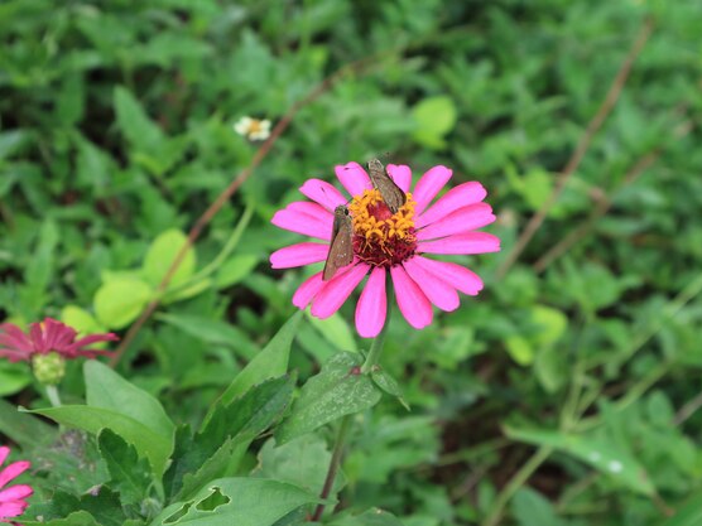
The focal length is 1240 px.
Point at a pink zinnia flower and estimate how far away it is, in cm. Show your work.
Position in the image: (389, 244)
Edge pixels: (273, 254), (495, 236)
Size in pixels = √((495 − 273)² + (254 − 236)²) = 223 px
Real size ≈ 5.5 cm
Distance from the camera = focal length × real size ÷ size in pixels = 1240 × 5.5 ÷ 223 = 30.6 cm
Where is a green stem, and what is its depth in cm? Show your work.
Position in the image: (347, 418)
Edge pixels: (315, 521), (390, 292)
Size in pixels = √((390 − 315)² + (521 − 292)²) = 241 px
Real size ≈ 5.8 cm
Distance from the camera = focal length × real size ÷ size in pixels = 1240 × 5.8 ÷ 241 = 29.8 cm
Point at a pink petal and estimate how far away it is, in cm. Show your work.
Position in the image: (458, 222)
Edge pixels: (417, 236), (490, 211)
Size in pixels = √((490 − 417)² + (236 − 211)²) = 77 px
Real size ≈ 1.9 cm
Distance from the camera = focal length × real size ÷ size in pixels = 1240 × 1.9 ÷ 77 = 30.6 cm
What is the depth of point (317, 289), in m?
0.29
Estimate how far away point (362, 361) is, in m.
0.30
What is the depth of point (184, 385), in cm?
39.8
